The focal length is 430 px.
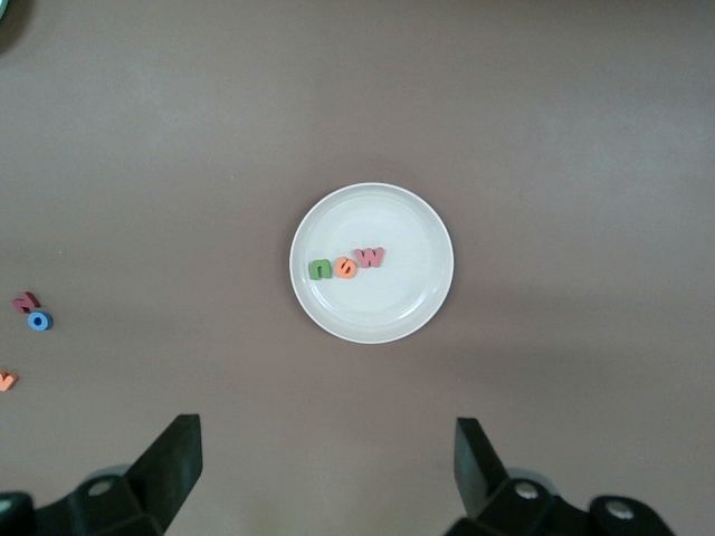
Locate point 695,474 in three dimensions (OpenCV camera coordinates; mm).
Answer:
(470, 287, 602)

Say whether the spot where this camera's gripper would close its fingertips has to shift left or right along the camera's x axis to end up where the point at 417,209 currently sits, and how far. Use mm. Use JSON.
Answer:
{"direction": "right", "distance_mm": 79}

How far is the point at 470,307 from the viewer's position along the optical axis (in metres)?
0.56

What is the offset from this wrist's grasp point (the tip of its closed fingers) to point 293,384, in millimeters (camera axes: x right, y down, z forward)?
(-79, 94, 415)

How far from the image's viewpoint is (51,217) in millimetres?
535

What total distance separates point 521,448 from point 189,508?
480mm

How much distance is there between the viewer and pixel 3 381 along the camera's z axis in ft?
1.87

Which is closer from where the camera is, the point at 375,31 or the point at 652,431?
the point at 375,31

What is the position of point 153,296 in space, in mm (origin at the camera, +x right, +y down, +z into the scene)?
(-267, 34, 555)

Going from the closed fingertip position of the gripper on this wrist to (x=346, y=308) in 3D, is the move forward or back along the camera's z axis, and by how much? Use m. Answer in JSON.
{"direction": "forward", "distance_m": 0.389}

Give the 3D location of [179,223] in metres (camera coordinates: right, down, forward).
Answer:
(-0.225, -0.057, 0.537)

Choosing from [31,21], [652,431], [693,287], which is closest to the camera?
[31,21]

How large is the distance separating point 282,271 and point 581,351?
407 mm

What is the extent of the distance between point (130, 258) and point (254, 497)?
0.37 m

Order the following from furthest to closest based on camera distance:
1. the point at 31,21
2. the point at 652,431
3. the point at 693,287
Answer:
the point at 652,431 > the point at 693,287 > the point at 31,21

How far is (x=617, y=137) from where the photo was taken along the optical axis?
518mm

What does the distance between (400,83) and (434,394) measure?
0.40 metres

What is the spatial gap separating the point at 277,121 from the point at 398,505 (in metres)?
0.55

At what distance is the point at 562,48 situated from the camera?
49.9 centimetres

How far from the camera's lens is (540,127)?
51.6cm

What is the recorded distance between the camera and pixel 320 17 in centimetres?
49.2

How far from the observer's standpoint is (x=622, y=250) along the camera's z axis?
0.55 metres

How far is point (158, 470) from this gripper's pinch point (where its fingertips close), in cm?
6.5

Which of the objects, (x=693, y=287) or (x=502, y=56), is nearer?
(x=502, y=56)

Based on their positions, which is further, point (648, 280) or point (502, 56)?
point (648, 280)

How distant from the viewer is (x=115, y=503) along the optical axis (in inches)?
3.98

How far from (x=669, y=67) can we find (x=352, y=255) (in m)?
0.43
